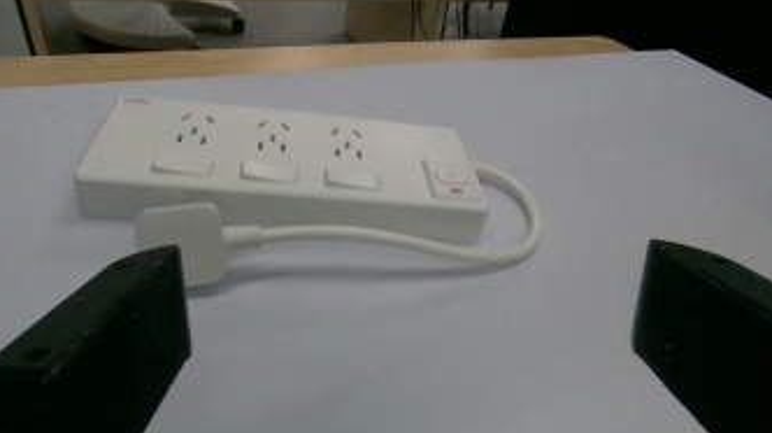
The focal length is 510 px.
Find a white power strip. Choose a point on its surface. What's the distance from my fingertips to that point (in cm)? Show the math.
Where the fingertips would meet: pixel (401, 268), depth ~ 11.4 cm
White power strip: pixel (287, 168), depth ~ 26.9 cm
Forward = object depth - fingertip depth = 26.9 - 11.4 = 15.5 cm
Right of the fingertips ~ -4.8 cm
Down from the fingertips ~ -4.3 cm
Distance = sqrt(forward**2 + right**2 + down**2) = sqrt(15.5**2 + (-4.8)**2 + (-4.3)**2) = 16.8 cm
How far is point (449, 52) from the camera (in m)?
0.564
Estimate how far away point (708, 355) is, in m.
0.080
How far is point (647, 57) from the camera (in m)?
0.609
